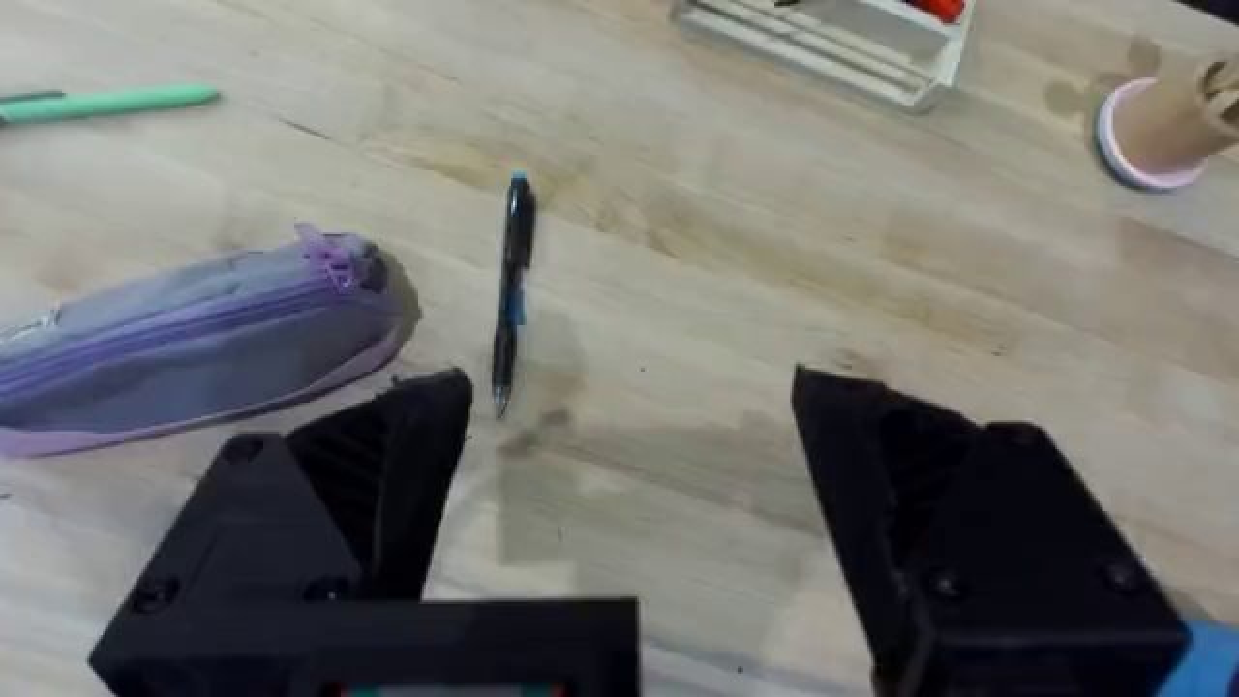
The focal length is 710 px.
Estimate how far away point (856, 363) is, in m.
0.449
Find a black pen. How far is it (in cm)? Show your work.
Location: (513, 291)
Endpoints: (500, 417), (524, 174)
Size in the image = √((524 - 500)² + (417 - 174)²) = 244 px
Physical size ≈ 14.7 cm
Distance from the camera = focal length · physical size / size in the image = 710 · 14.7 / 244 = 42.8 cm
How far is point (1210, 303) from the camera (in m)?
0.489
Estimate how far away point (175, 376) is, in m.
0.334
